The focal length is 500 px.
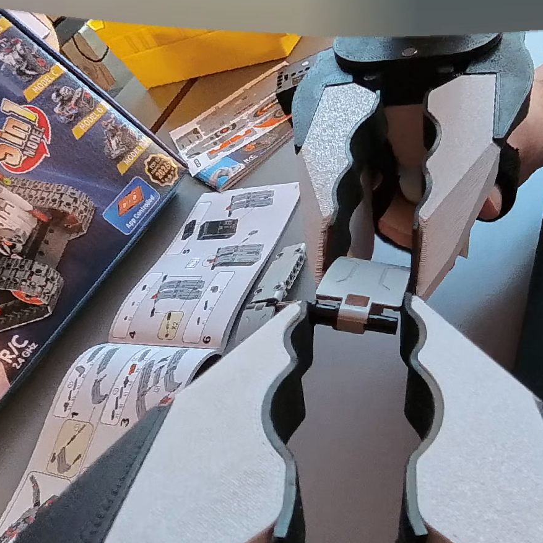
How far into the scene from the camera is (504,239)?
12.38 inches

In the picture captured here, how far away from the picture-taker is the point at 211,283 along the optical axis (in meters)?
0.424

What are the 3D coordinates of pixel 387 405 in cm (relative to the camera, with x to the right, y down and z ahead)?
(6.9, 7.8, 27.4)

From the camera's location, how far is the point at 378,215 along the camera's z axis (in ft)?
0.797

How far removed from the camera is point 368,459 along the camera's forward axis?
0.845ft

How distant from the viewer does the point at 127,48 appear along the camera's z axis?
0.791m

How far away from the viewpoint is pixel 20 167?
1.537ft

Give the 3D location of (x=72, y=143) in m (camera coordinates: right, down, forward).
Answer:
(-0.162, -0.102, 0.490)

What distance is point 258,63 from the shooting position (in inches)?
27.97

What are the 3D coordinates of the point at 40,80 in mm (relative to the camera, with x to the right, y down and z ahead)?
(-184, -153, 495)

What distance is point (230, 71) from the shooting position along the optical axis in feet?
2.431

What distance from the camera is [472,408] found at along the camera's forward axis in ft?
0.278
